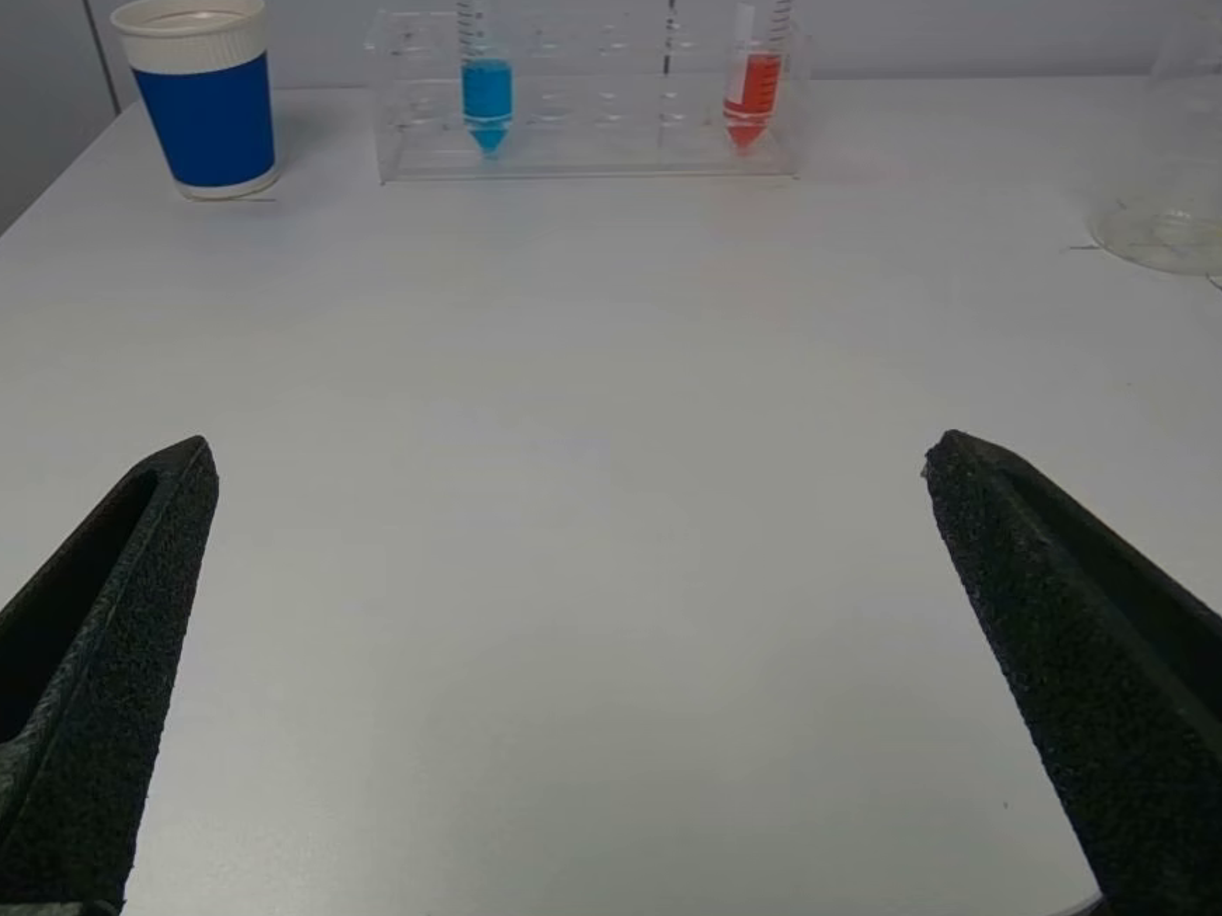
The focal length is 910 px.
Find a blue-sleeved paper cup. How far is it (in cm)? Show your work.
Position in the image: (192, 34)
Endpoints: (145, 99), (268, 90)
Size in pixels = sqrt((268 - 145)^2 + (99 - 90)^2) = 123 px
Actual size ≈ 6.3 cm
Distance = focal length * actual size / size in pixels = 910 * 6.3 / 123 = 46.6 cm
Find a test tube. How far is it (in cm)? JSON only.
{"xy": [480, 55], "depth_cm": 50.7}
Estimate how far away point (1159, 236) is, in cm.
44.0
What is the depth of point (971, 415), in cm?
34.2
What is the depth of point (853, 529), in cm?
29.7
